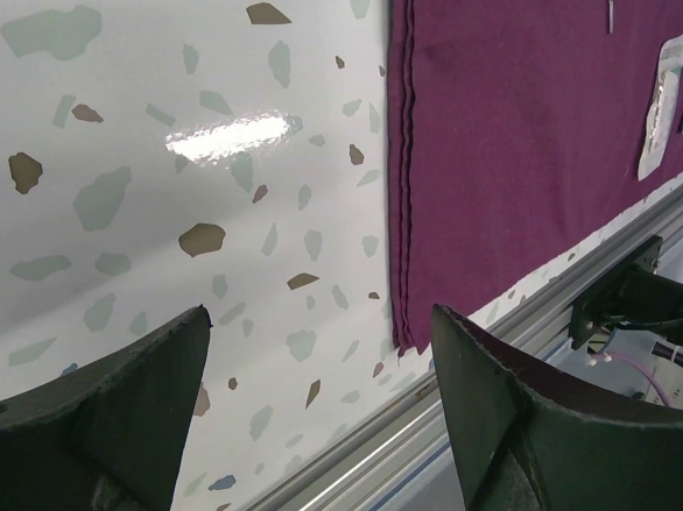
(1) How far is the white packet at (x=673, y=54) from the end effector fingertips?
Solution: 44.2 centimetres in a straight line.
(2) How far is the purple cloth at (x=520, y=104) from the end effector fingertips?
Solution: 20.5 centimetres in a straight line.
